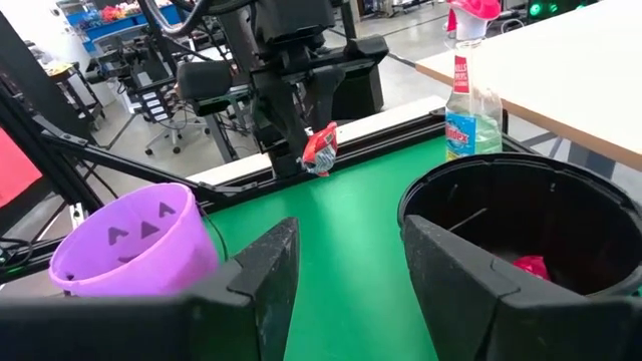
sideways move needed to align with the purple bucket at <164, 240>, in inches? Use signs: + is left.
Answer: 7.2
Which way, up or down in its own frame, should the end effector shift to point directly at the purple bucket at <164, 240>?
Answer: down
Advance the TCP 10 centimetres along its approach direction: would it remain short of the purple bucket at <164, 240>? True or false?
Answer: true
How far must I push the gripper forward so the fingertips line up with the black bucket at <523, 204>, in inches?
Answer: 8.4
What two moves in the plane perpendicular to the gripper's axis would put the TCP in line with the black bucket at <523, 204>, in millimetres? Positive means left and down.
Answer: -201, 89
